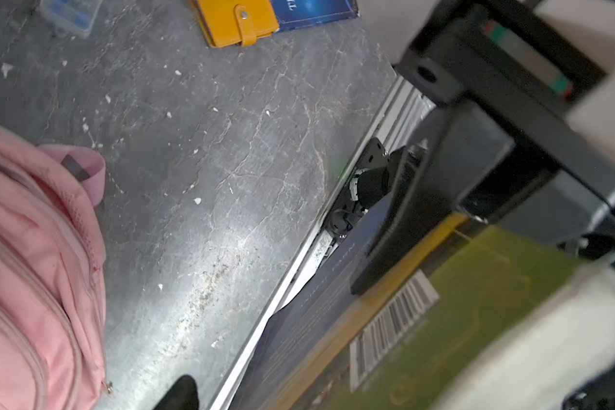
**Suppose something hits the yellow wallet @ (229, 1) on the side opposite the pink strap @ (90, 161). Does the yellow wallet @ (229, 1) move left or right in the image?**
left

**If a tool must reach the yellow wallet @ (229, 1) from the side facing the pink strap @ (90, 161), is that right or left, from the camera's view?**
left

